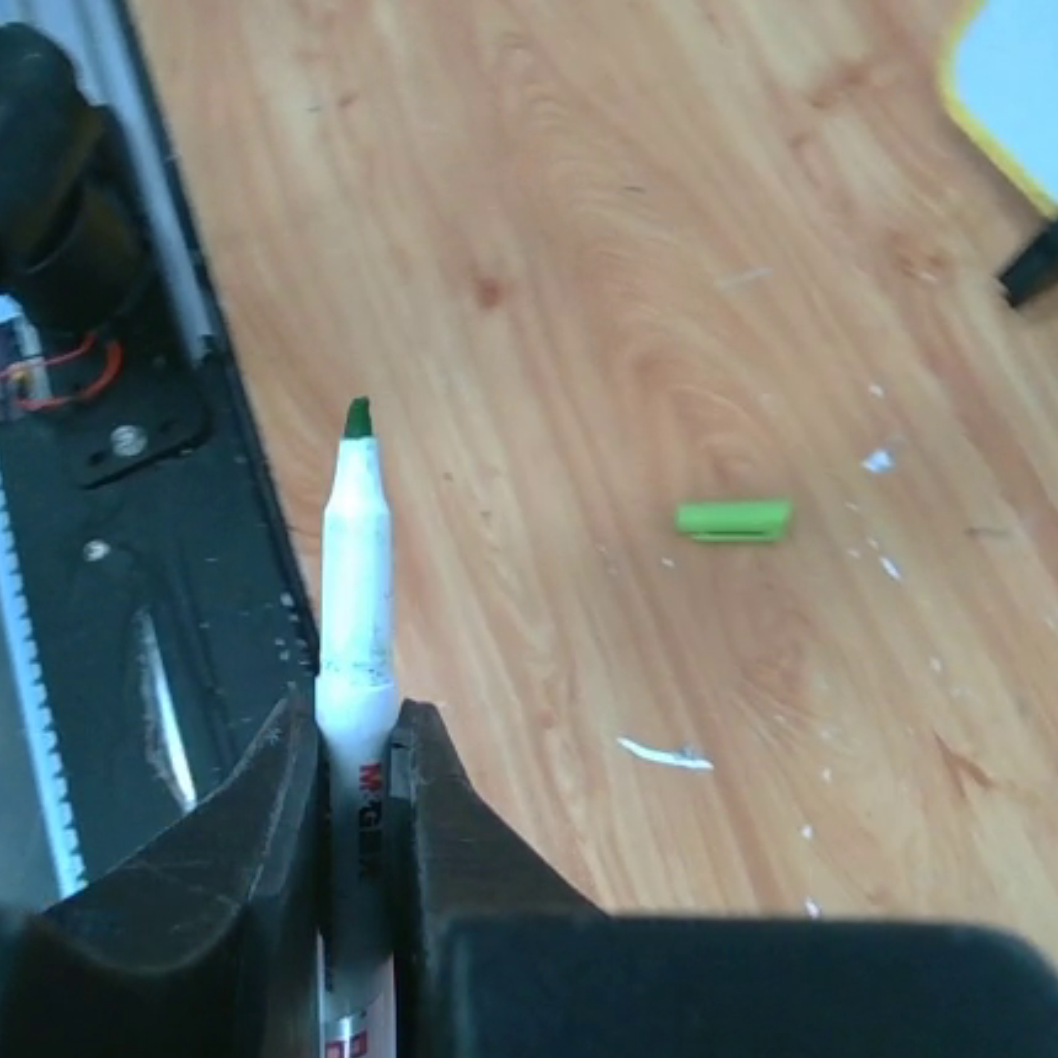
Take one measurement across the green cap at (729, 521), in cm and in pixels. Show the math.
True size ≈ 4.1 cm
Edges: (675, 521), (788, 521)
Apparent size = 788 - 675 = 113 px
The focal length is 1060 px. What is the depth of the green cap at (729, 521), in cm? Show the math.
Depth = focal length × true size / apparent size = 1060 × 4.1 / 113 = 38.5 cm
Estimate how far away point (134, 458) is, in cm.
47.0
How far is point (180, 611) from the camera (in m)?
0.45
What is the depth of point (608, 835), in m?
0.39
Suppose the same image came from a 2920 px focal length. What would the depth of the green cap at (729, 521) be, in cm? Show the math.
Depth = focal length × true size / apparent size = 2920 × 4.1 / 113 = 105.9 cm
